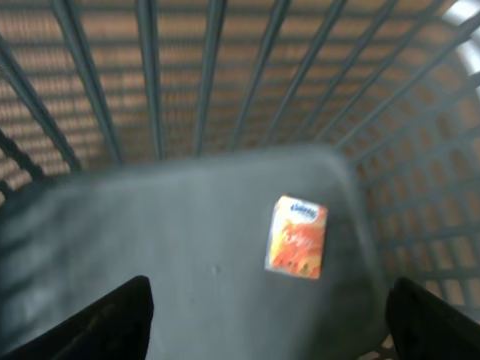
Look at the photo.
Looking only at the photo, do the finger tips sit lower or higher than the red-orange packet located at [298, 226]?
lower
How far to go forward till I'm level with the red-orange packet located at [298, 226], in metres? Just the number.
0.212
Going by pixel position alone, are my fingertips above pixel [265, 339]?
yes
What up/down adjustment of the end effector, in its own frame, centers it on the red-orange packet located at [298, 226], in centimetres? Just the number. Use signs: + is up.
-11.9
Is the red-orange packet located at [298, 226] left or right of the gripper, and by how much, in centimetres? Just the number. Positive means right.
+3.1
